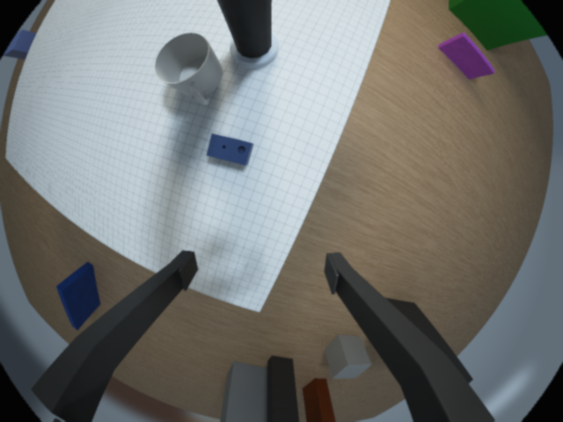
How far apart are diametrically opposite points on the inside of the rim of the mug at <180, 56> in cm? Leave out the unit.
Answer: 9.0
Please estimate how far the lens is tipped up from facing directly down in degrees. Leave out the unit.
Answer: 16
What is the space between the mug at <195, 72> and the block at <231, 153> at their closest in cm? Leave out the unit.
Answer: 5.1
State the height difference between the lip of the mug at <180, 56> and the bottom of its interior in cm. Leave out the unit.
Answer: 9.0
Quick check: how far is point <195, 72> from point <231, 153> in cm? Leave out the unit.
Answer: 14.3
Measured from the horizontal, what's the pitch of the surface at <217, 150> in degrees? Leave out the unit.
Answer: 1
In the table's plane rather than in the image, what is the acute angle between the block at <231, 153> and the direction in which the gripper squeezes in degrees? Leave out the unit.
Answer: 16
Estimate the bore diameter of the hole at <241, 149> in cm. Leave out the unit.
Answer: 1.3
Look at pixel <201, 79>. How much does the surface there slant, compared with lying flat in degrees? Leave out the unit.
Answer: 89
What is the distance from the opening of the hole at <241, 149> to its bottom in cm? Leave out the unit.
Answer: 1.2
